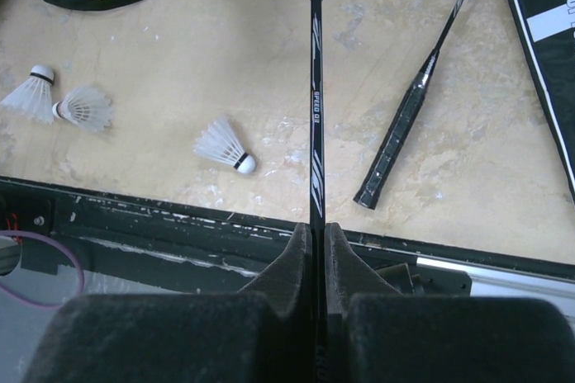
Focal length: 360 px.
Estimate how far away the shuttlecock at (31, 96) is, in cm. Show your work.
Physical size ≈ 7.7 cm
Edges: (25, 115), (42, 65)
Size in pixels = sqrt((42 - 25)^2 + (115 - 65)^2) = 53 px
Distance = focal length * physical size / size in pixels = 360 * 7.7 / 53 = 52.3 cm
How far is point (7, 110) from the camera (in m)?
0.551
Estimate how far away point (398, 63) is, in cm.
45.0
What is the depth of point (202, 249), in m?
0.505
